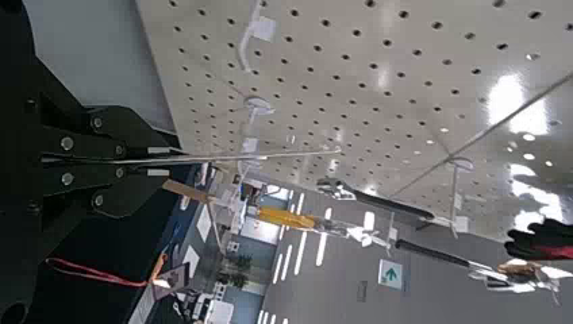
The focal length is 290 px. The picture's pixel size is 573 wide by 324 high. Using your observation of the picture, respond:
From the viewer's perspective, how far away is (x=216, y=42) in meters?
0.307

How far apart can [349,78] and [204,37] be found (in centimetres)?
15.9

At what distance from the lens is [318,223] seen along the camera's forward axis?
1.623 feet

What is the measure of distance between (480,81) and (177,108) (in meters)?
0.382

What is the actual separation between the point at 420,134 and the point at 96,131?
34.5cm

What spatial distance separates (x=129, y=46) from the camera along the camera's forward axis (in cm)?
38.4

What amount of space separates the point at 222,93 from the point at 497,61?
0.297 m

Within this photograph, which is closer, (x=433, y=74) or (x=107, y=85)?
(x=433, y=74)

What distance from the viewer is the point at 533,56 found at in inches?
9.59

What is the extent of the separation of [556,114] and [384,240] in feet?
1.102

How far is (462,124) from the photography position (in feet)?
1.080

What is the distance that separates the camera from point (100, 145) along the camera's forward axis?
10.6 cm

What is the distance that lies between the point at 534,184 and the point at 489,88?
21.1 cm

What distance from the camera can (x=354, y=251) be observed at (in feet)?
12.254

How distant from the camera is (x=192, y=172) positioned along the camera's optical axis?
1.729 m

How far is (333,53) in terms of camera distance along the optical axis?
0.284 metres

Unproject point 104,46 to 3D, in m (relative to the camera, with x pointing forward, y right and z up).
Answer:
(0.395, -0.250, 0.162)

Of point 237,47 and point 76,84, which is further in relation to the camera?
point 76,84

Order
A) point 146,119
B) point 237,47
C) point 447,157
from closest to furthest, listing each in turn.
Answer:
point 237,47 → point 447,157 → point 146,119

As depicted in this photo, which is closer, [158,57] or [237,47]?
[237,47]

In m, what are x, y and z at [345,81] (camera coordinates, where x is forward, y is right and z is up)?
(0.313, 0.061, 0.090)

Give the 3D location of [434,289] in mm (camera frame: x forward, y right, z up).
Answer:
(2246, 1126, -961)

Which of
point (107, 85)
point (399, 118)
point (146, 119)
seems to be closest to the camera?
point (399, 118)
